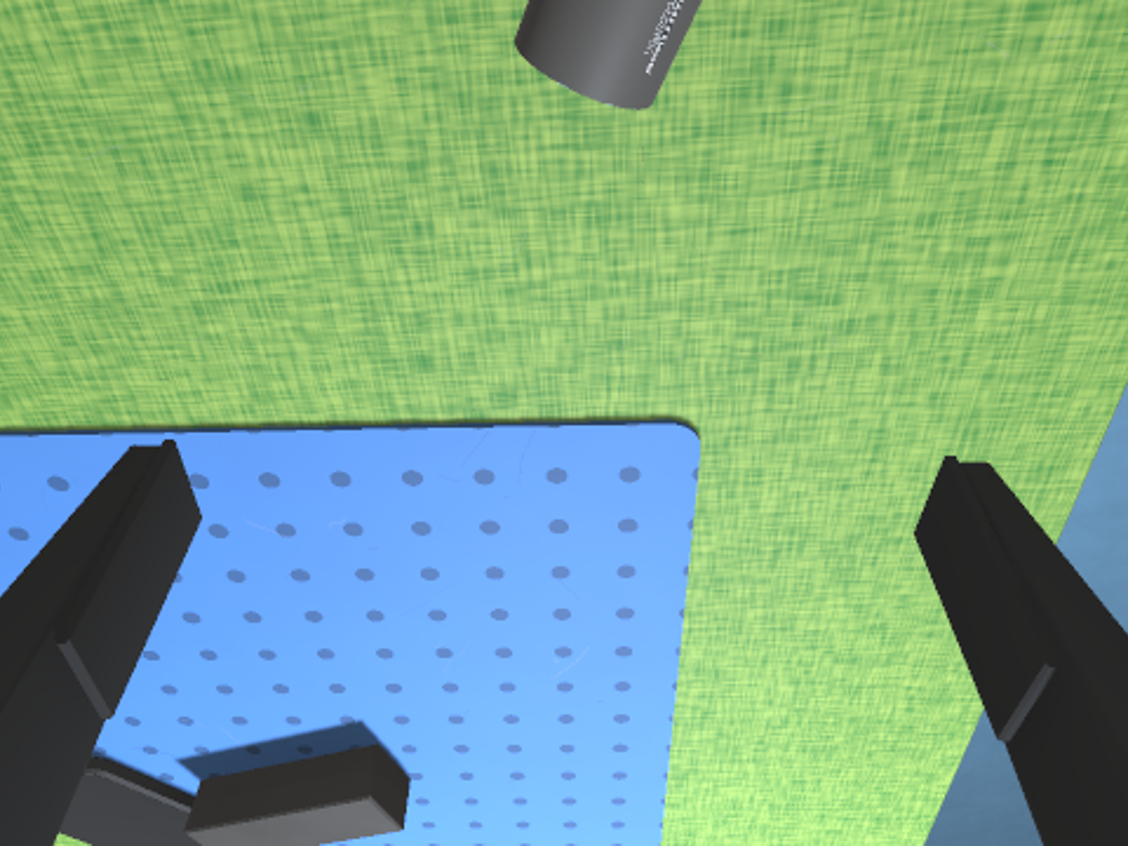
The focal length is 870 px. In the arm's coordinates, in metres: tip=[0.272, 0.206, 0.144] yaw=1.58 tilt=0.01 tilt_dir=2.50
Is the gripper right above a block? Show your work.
Block: at (304, 802)
Going straight down, the gripper lands at: (559, 147)
Gap right in the picture ≈ -0.108 m
Gap up in the picture ≈ -0.286 m
Picture right, in the arm's axes = (cos(yaw), sin(yaw)) = (cos(1.58), sin(1.58)) = (-0.009, 1.000)
Picture up, in the arm's axes = (-sin(yaw), cos(yaw)) = (-1.000, -0.009)
Move = gap right × picture right + gap up × picture up = -0.108 × (-0.009, 1.000) + (-0.286) × (-1.000, -0.009) = (0.287, -0.105) m
Goal = tip + move = (0.272, 0.206) + (0.287, -0.105) = (0.559, 0.101) m
Length of the move = √(0.287² + (-0.105)²) = 0.306 m
Lined up (within 0.02 m)? 0.306 ≥ 0.02, so no
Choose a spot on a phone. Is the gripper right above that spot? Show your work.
Phone: at (125, 809)
Going straight down, the gripper lands at: (559, 147)
Gap right in the picture ≈ -0.204 m
Gap up in the picture ≈ -0.324 m
Picture right, in the arm's axes = (cos(yaw), sin(yaw)) = (cos(1.58), sin(1.58)) = (-0.009, 1.000)
Picture up, in the arm's axes = (-sin(yaw), cos(yaw)) = (-1.000, -0.009)
Move = gap right × picture right + gap up × picture up = -0.204 × (-0.009, 1.000) + (-0.324) × (-1.000, -0.009) = (0.326, -0.201) m
Goal = tip + move = (0.272, 0.206) + (0.326, -0.201) = (0.598, 0.005) m
Length of the move = √(0.326² + (-0.201)²) = 0.383 m
Lined up (within 0.02 m)? 0.383 ≥ 0.02, so no
